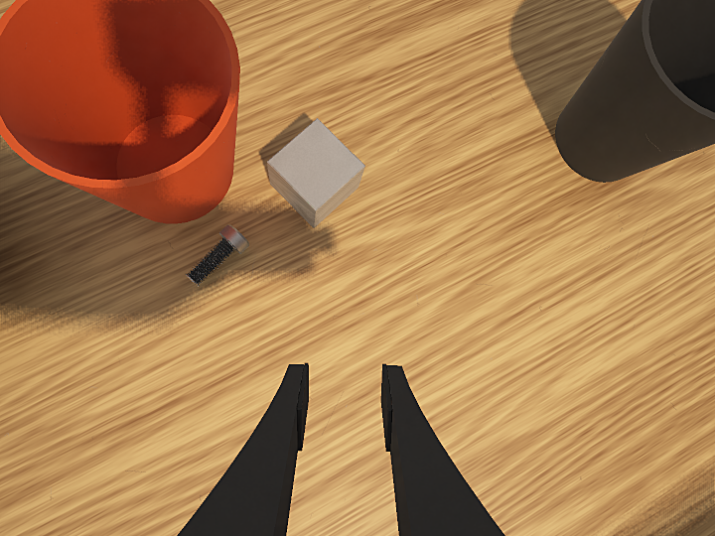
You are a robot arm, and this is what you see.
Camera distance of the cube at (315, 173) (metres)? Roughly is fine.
That's 0.26m.
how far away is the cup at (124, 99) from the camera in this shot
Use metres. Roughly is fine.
It's 0.27m away.
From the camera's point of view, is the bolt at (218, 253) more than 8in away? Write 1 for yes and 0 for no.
1
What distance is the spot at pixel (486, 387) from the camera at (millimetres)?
Somewhere near 287mm.
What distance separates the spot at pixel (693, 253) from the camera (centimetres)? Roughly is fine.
Depth: 31cm.
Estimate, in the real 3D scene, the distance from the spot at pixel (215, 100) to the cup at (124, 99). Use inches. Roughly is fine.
Best guess: 2in.
